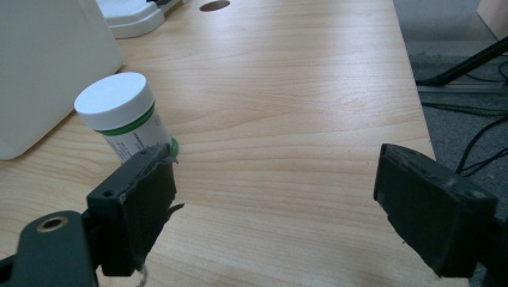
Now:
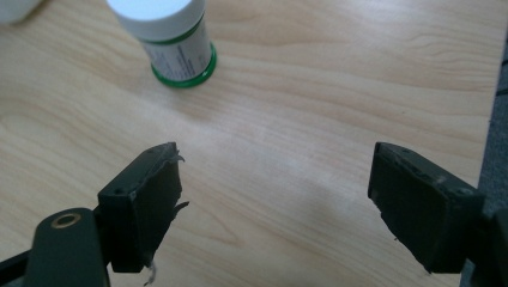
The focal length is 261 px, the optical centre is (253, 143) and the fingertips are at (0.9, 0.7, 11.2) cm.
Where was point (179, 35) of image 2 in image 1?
[133, 121]
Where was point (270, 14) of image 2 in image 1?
[221, 109]
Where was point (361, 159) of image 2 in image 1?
[320, 199]
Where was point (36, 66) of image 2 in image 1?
[23, 186]
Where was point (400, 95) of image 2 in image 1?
[342, 138]
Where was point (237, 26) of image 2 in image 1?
[195, 122]
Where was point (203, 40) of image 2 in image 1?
[159, 129]
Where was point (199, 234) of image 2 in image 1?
out of view
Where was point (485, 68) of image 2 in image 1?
[409, 104]
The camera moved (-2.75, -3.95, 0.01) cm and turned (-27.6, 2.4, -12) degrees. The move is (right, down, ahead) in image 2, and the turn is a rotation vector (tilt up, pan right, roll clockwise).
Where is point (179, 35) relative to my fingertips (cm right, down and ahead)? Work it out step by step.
Same point in image 1: (133, 121)
Lens distortion: small
Corrected for the turn = (133, 121) rotated by (27.6, -2.4, 12) degrees = (116, -59)
Parallax in y = -59 − 35 = -94 px
Pixels from centre = -59 − 143 = -202 px
Depth = (focal length × move down − pixels from centre × move ahead) / parallax = (261 × (-3.95) − (-202) × 0.01) / (-94) = (-1030.95 − (-2.02)) / (-94) = -1028.93 / (-94) = 10.9 cm
Right of the camera = (x − centre x) × depth / focal length = (179 − 253) × 10.9 / 261 = -3.1 cm
Down from the camera = (y − centre y) × depth / focal length = (35 − 143) × 10.9 / 261 = -4.5 cm
From the fingertips = (right, down, depth) − fingertips = (-3.1, -4.5, 10.9) − (0.9, 0.7, 11.2) = (-4.0, -5.2, -0.3) cm
Would closing now pinch that exact spot? no
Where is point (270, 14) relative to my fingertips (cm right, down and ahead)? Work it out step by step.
Same point in image 1: (221, 109)
Lens distortion: small
Corrected for the turn = (221, 109) rotated by (27.6, -2.4, 12) degrees = (226, -49)
Parallax in y = -49 − 14 = -63 px
Pixels from centre = -49 − 143 = -192 px
Depth = (focal length × move down − pixels from centre × move ahead) / parallax = (261 × (-3.95) − (-192) × 0.01) / (-63) = (-1030.95 − (-1.92)) / (-63) = -1029.03 / (-63) = 16.3 cm
Right of the camera = (x − centre x) × depth / focal length = (270 − 253) × 16.3 / 261 = 1.1 cm
Down from the camera = (y − centre y) × depth / focal length = (14 − 143) × 16.3 / 261 = -8.1 cm
From the fingertips = (right, down, depth) − fingertips = (1.1, -8.1, 16.3) − (0.9, 0.7, 11.2) = (0.2, -8.8, 5.1) cm
Would closing now pinch that exact spot? no
